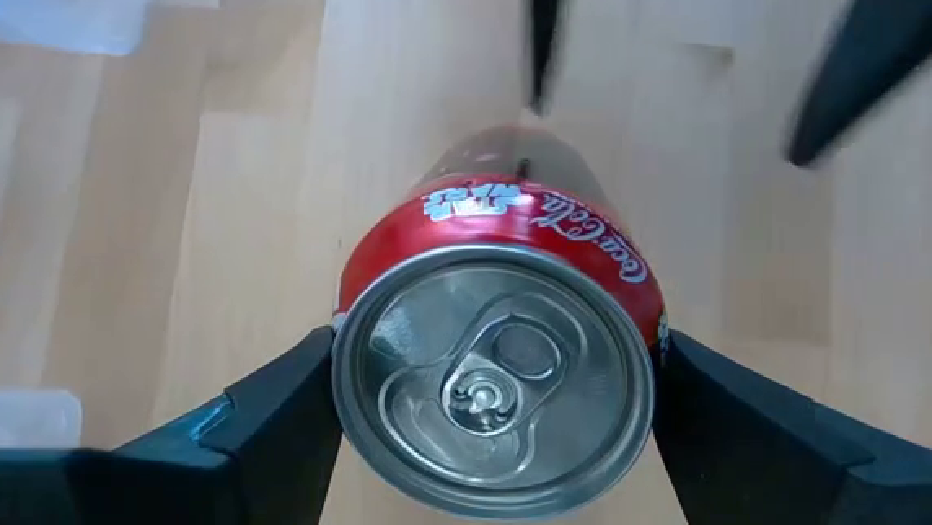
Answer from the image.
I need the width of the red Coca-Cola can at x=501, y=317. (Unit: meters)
0.062
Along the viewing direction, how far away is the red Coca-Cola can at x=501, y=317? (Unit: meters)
0.091
